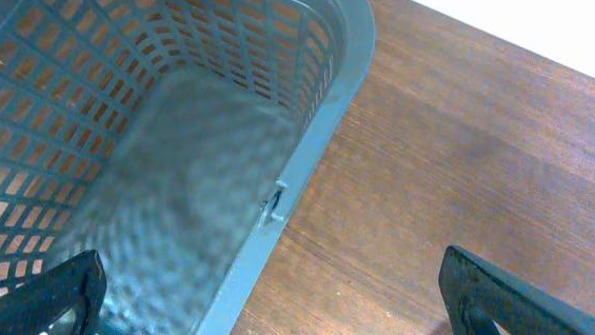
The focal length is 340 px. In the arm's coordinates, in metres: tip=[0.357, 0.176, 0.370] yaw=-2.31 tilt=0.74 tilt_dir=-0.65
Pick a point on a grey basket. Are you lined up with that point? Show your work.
Grey basket: at (151, 76)
Where the gripper would land, going straight down: (296, 248)
Error right in the picture ≈ -0.200 m
Error up in the picture ≈ 0.232 m
Picture right, in the arm's axes = (cos(yaw), sin(yaw)) = (cos(-2.31), sin(-2.31)) = (-0.674, -0.739)
Picture up, in the arm's axes = (-sin(yaw), cos(yaw)) = (0.739, -0.674)
Move = error right · picture right + error up · picture up = -0.200 · (-0.674, -0.739) + 0.232 · (0.739, -0.674) = (0.306, -0.009) m
New position = tip + move = (0.357, 0.176) + (0.306, -0.009) = (0.663, 0.167) m
Length of the move = √(0.306² + (-0.009)²) = 0.306 m
Lined up (within 0.02 m)? 0.306 ≥ 0.02, so no
